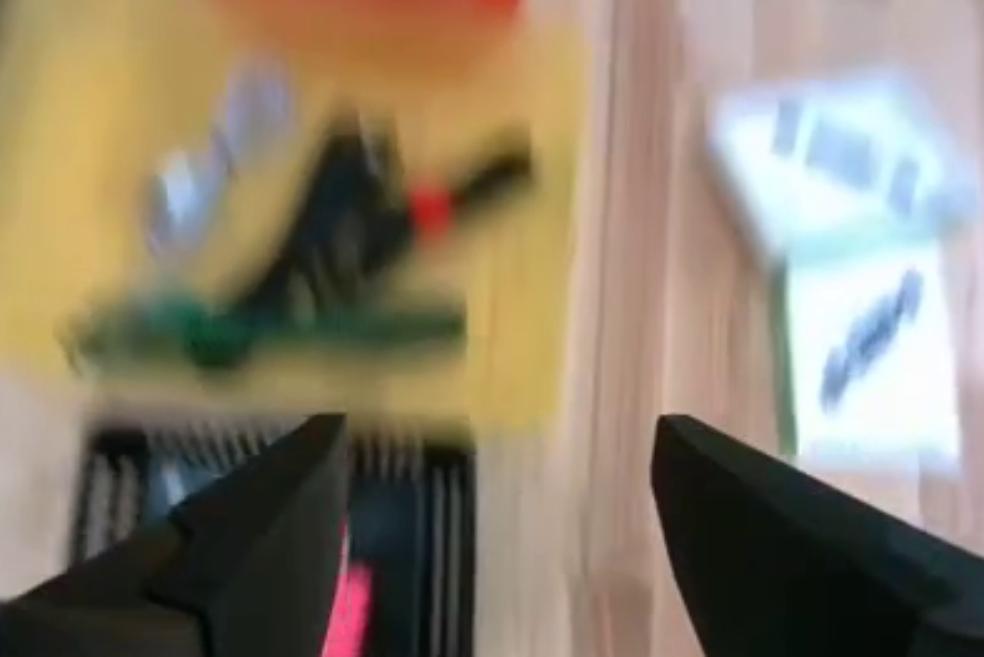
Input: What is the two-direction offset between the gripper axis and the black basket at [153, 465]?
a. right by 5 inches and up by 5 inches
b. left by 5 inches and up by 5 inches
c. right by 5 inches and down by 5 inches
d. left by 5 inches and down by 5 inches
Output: d.
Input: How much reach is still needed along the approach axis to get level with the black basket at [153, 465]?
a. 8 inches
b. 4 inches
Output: a.
